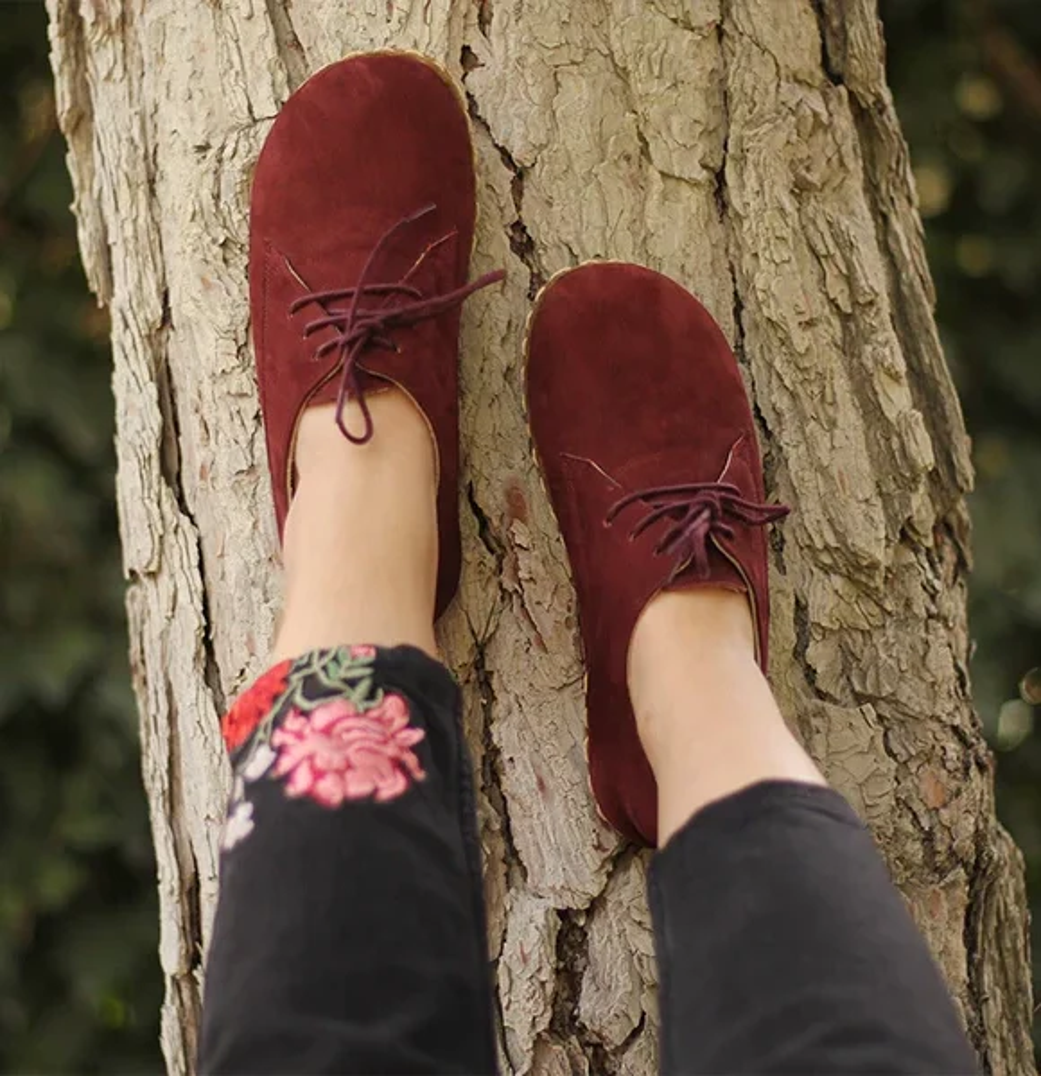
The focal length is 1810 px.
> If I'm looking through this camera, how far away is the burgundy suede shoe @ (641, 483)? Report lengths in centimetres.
Somewhere near 79.5 centimetres.
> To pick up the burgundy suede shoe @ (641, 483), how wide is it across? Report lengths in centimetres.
9.2 centimetres
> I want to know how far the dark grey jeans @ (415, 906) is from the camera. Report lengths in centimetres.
I'd estimate 61.3 centimetres.
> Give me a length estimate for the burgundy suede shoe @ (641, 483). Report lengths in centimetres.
Approximately 25.1 centimetres.
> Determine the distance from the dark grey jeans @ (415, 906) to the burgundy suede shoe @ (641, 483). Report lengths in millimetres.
252 millimetres or so.
